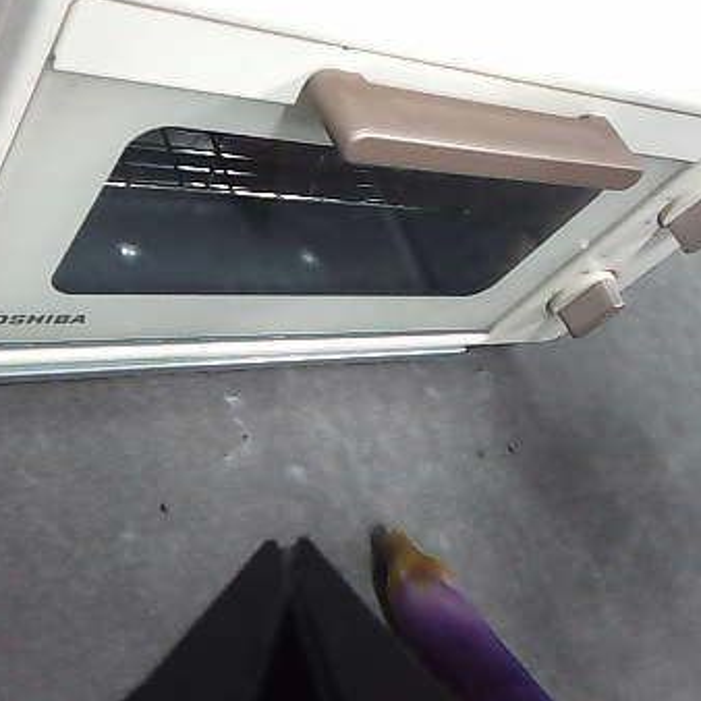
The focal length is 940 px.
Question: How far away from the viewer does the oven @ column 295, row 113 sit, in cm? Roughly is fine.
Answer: The depth is 28 cm.

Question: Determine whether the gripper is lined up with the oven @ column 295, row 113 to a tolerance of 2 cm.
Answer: no

